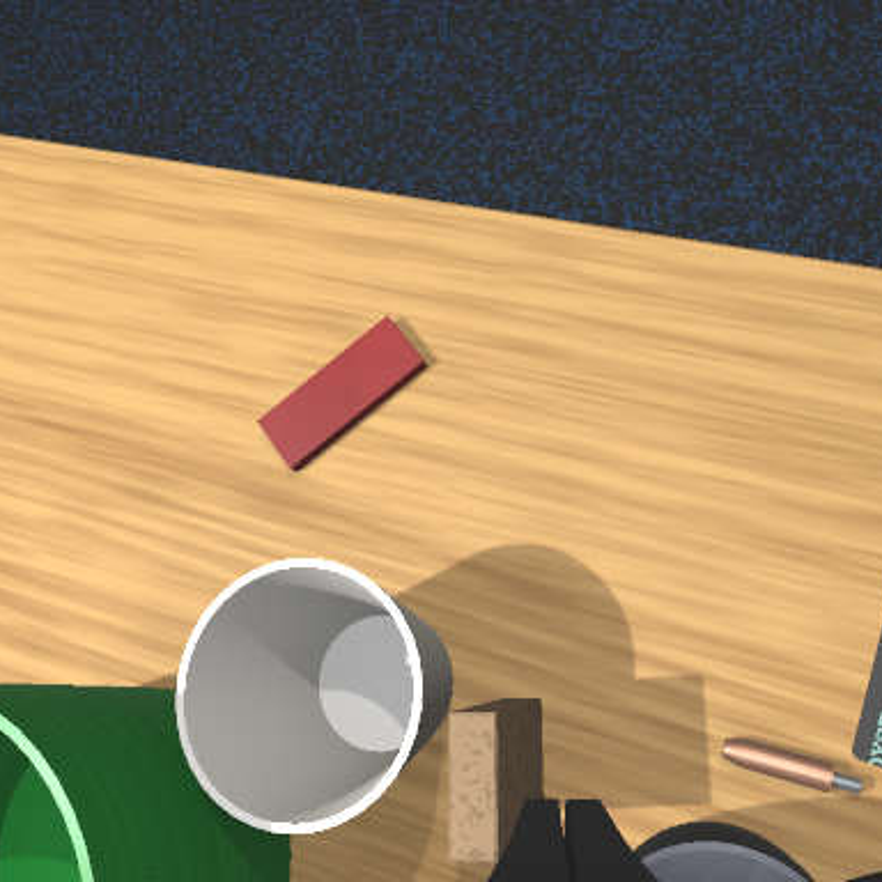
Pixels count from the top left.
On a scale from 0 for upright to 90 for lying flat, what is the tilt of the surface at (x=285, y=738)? around 9°
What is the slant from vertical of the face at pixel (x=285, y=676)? around 9°
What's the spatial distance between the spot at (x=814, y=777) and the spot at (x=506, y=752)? around 12.1 cm
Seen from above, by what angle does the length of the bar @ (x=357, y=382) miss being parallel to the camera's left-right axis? around 36°
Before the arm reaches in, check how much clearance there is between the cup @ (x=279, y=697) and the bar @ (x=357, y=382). around 7.2 cm
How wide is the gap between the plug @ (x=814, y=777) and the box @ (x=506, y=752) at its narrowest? around 7.1 cm
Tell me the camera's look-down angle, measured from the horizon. around 69°
